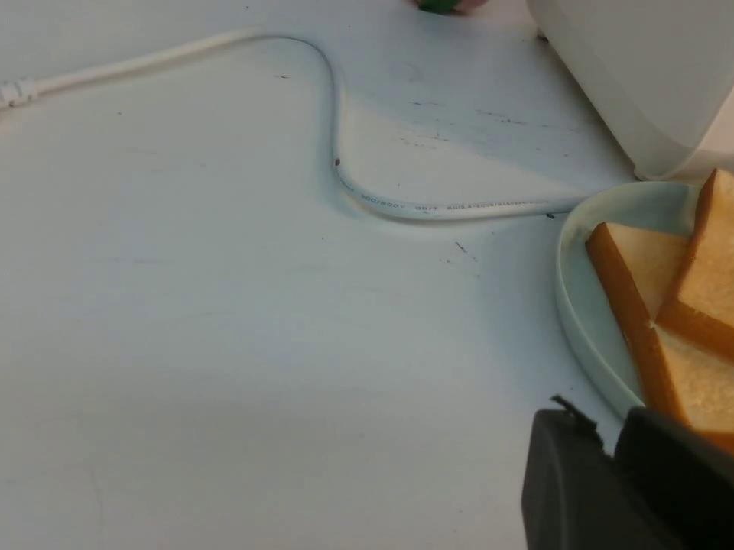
Determine whether pixel [102, 403] is positioned at a distance of less than 0.5 metres from the camera.
A) Yes B) No
A
How much distance separates the camera from pixel [506, 40]?
A) 0.324 metres B) 1.215 metres C) 0.782 metres D) 0.503 metres
D
Please compute the straight-line distance between pixel [102, 403] and pixel [506, 40].
A) 0.647 metres B) 0.402 metres
B
How far does pixel [226, 200] lie from the point of view of this shot?
A) 0.484 metres B) 0.296 metres C) 0.181 metres
B
From where this photo was taken, how far away is pixel [229, 402]?
A) 0.148 metres B) 0.224 metres
B
Now find how far pixel [226, 200] is from pixel [313, 56].
A) 0.316 metres B) 0.154 metres
B
the depth at pixel [462, 340]?
A) 2.572 metres B) 0.581 metres C) 1.222 metres D) 0.276 metres
D
